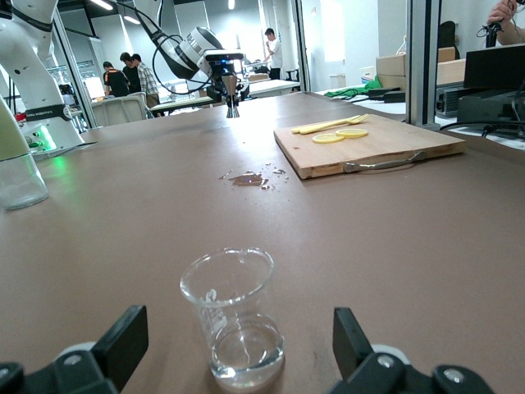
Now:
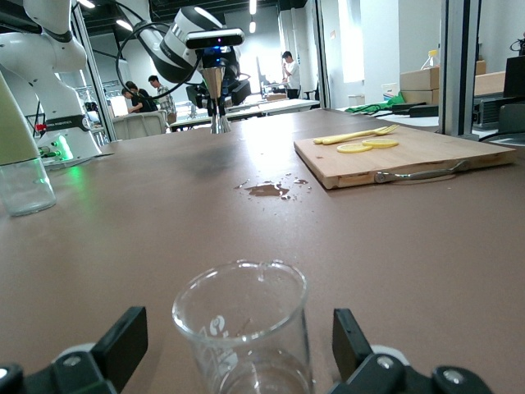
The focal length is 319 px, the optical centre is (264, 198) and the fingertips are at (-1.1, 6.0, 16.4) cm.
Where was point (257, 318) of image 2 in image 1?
[240, 290]
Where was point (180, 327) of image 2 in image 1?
[186, 295]
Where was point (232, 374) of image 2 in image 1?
[224, 331]
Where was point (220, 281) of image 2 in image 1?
[212, 264]
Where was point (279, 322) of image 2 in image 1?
[254, 289]
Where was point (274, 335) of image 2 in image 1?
[251, 298]
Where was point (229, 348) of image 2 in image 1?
[220, 309]
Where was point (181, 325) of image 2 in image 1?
[187, 294]
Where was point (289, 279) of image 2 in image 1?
[262, 261]
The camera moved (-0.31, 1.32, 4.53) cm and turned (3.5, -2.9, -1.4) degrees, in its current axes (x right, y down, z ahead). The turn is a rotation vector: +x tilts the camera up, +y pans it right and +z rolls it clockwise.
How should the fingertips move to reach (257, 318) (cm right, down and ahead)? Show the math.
Match in image 1: (240, 290)
Lens distortion: small
With the camera's turn undone = (240, 290) rotated by (-3.5, 2.9, 1.4) degrees = (253, 311)
Shift in y = 311 - 318 = -7 px, too small to triangulate
Depth by eye ≈ 17.9 cm
Right of the camera = (x - centre x) × depth / focal length = (257 - 264) × 17.9 / 319 = -0.4 cm
Down from the camera = (y - centre y) × depth / focal length = (318 - 198) × 17.9 / 319 = 6.7 cm
From the fingertips = (right, down, depth) - fingertips = (-0.4, 6.7, 17.9) - (-1.1, 6.0, 16.4) = (0.7, 0.7, 1.5) cm
Between the fingers? maybe
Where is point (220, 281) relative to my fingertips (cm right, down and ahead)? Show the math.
Match in image 1: (212, 264)
Lens distortion: small
With the camera's turn undone = (212, 264) rotated by (-3.5, 2.9, 1.4) degrees = (226, 283)
Shift in x = 226 - 220 = 6 px, too small to triangulate
Depth by eye ≈ 18.7 cm
Right of the camera = (x - centre x) × depth / focal length = (220 - 264) × 18.7 / 319 = -2.6 cm
Down from the camera = (y - centre y) × depth / focal length = (281 - 198) × 18.7 / 319 = 4.9 cm
From the fingertips = (right, down, depth) - fingertips = (-2.6, 4.9, 18.7) - (-1.1, 6.0, 16.4) = (-1.5, -1.1, 2.3) cm
Between the fingers? no
